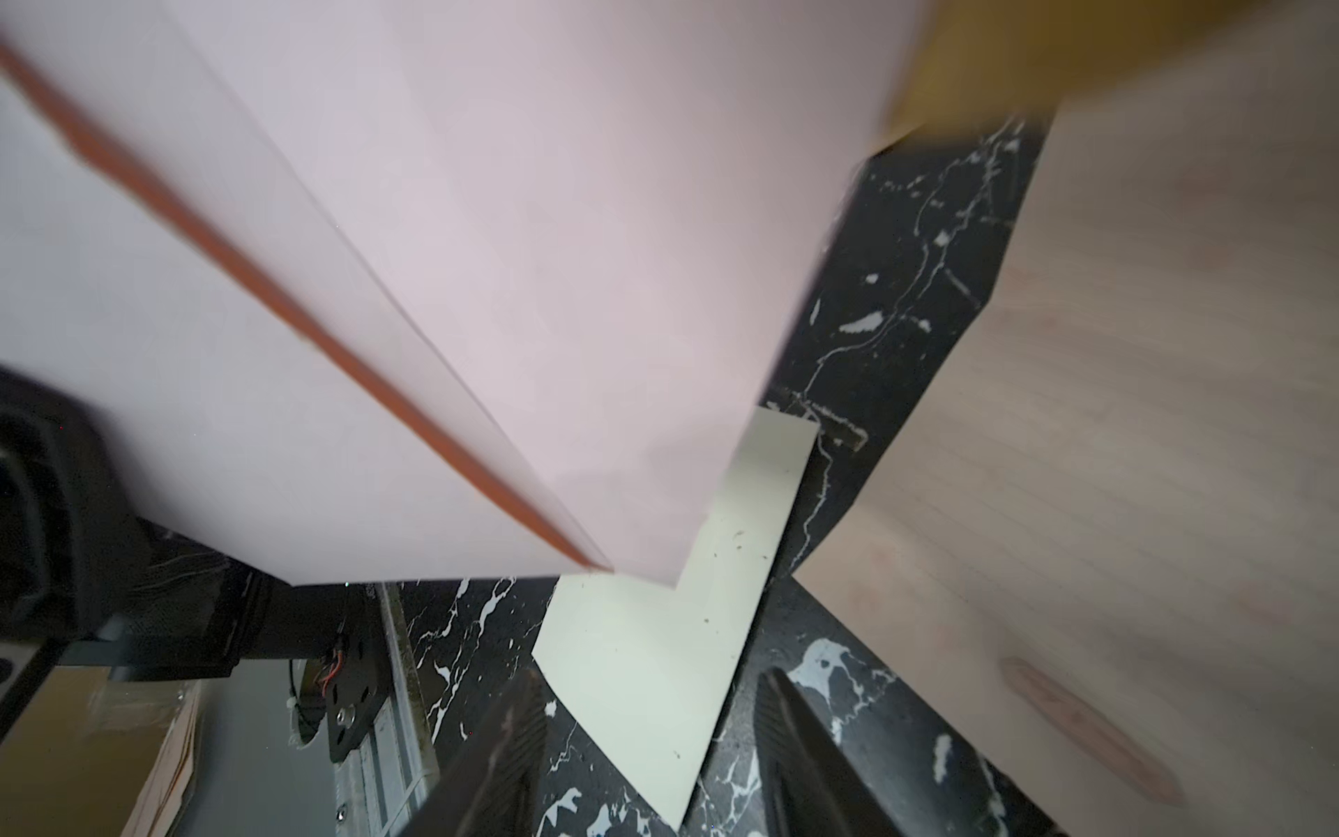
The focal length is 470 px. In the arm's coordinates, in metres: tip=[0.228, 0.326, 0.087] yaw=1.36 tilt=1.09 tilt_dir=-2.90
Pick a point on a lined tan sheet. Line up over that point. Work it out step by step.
Lined tan sheet: pixel (1090, 524)
Spot straight below the gripper: (808, 686)
Offset right in the image: about 0.080 m
Offset up in the image: about 0.034 m
Image right, in the arm's axes = (cos(yaw), sin(yaw)) = (cos(1.36), sin(1.36)) = (0.209, 0.978)
Image up, in the arm's axes = (-sin(yaw), cos(yaw)) = (-0.978, 0.209)
Move = offset right * image right + offset up * image up = 0.080 * (0.209, 0.978) + 0.034 * (-0.978, 0.209) = (-0.017, 0.085) m
Goal = tip + move = (0.228, 0.326) + (-0.017, 0.085) = (0.211, 0.411) m
Distance to move = sqrt((-0.017)^2 + 0.085^2) = 0.087 m
Already lined up (within 0.02 m)? 0.087 >= 0.02, so no
